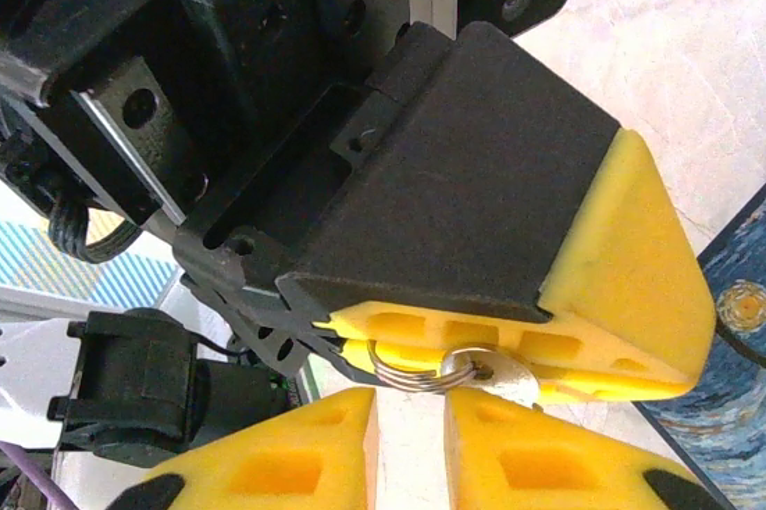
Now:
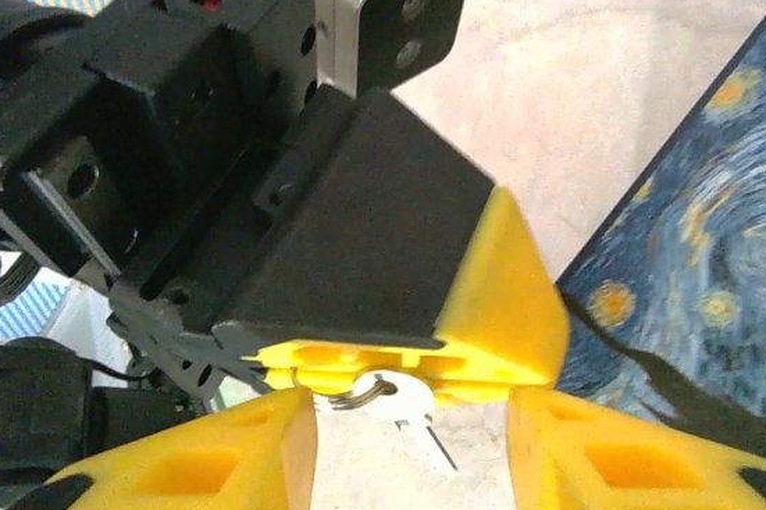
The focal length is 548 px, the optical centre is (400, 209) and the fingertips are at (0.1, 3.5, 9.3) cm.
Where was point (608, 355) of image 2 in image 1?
[740, 364]
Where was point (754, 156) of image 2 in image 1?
out of view
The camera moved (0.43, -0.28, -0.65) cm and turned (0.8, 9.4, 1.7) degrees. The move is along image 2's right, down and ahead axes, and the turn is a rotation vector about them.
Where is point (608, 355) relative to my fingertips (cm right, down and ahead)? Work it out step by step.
Match in image 1: (740, 364)
Lens distortion: small, but the parallax is too slight for a reliable depth
Depth ≈ 15.4 cm
Right of the camera = (x − centre x) × depth / focal length = (608 − 400) × 15.4 / 548 = 5.8 cm
Down from the camera = (y − centre y) × depth / focal length = (355 − 209) × 15.4 / 548 = 4.1 cm
Offset = (right, down, depth) − fingertips = (5.8, 4.1, 15.4) − (0.1, 3.5, 9.3) = (5.7, 0.6, 6.1) cm
Between the fingers? no
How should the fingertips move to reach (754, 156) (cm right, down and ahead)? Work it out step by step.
Match in image 1: out of view, so can't triangulate
Depth ≈ 14.5 cm
Right of the camera = (x − centre x) × depth / focal length = (754 − 400) × 14.5 / 548 = 9.4 cm
Down from the camera = (y − centre y) × depth / focal length = (156 − 209) × 14.5 / 548 = -1.4 cm
Offset = (right, down, depth) − fingertips = (9.4, -1.4, 14.5) − (0.1, 3.5, 9.3) = (9.3, -4.9, 5.2) cm
Between the fingers? no
